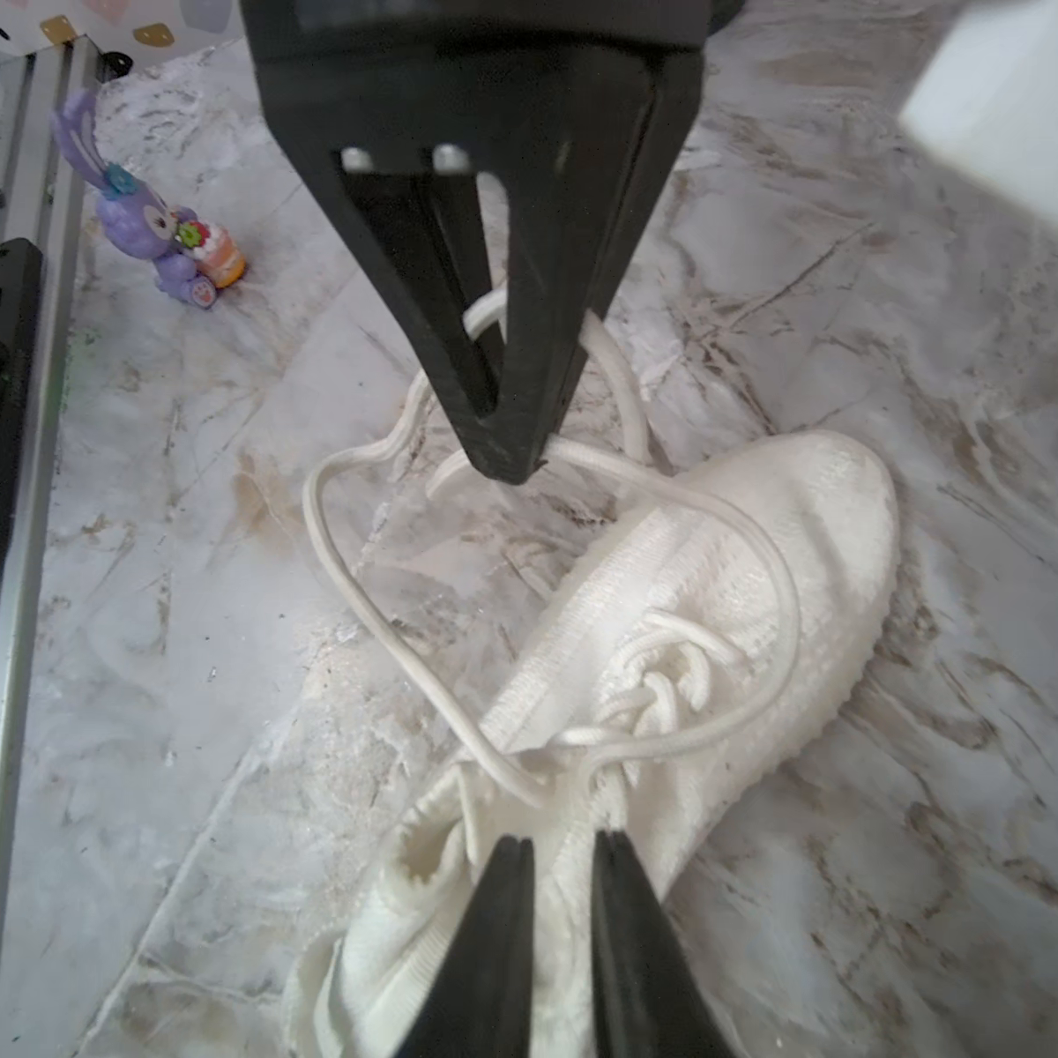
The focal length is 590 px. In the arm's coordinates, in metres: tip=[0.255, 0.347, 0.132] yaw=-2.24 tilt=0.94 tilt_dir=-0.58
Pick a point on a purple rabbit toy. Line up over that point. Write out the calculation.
Purple rabbit toy: at (137, 222)
Going straight down, the gripper lands at: (606, 857)
Offset right in the image ≈ -0.213 m
Offset up in the image ≈ 0.246 m
Image right, in the arm's axes = (cos(yaw), sin(yaw)) = (cos(-2.24), sin(-2.24)) = (-0.620, -0.784)
Image up, in the arm's axes = (-sin(yaw), cos(yaw)) = (0.784, -0.620)
Move = offset right × image right + offset up × image up = -0.213 × (-0.620, -0.784) + 0.246 × (0.784, -0.620) = (0.325, 0.014) m
New position = tip + move = (0.255, 0.347) + (0.325, 0.014) = (0.580, 0.361) m
Distance to move = √(0.325² + 0.014²) = 0.325 m
Lined up before moving (within 0.02 m)? 0.325 ≥ 0.02, so no
